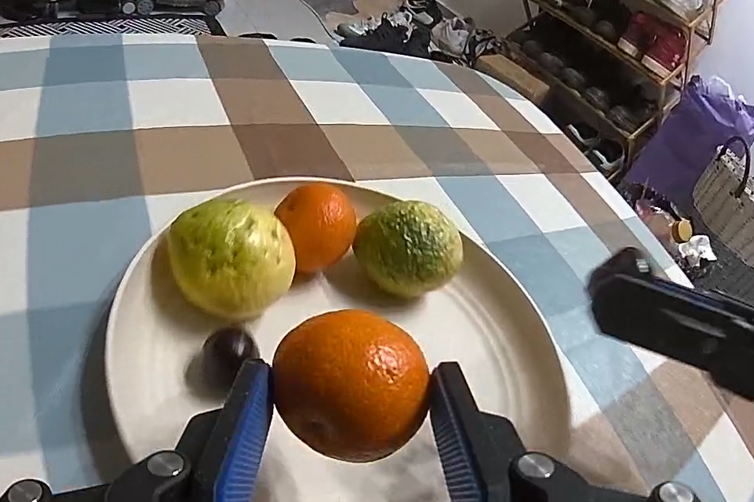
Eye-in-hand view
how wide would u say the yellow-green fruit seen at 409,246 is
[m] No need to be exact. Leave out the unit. 0.05
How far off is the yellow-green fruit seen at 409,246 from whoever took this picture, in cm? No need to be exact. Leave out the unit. 22
